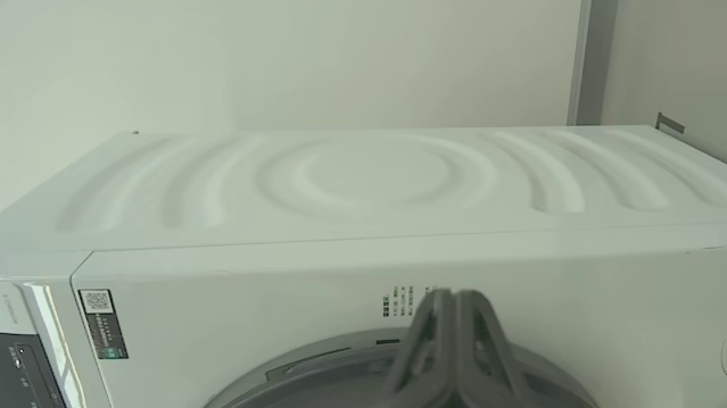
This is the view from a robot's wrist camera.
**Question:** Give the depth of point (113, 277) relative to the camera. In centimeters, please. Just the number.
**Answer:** 40.2

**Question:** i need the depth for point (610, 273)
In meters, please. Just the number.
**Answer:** 0.428

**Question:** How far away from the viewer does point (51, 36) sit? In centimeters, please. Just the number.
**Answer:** 91.9

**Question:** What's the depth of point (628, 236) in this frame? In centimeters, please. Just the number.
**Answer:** 44.7

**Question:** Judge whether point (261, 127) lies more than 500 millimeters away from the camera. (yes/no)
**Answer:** Yes.

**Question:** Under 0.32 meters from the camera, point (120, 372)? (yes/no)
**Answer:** No.

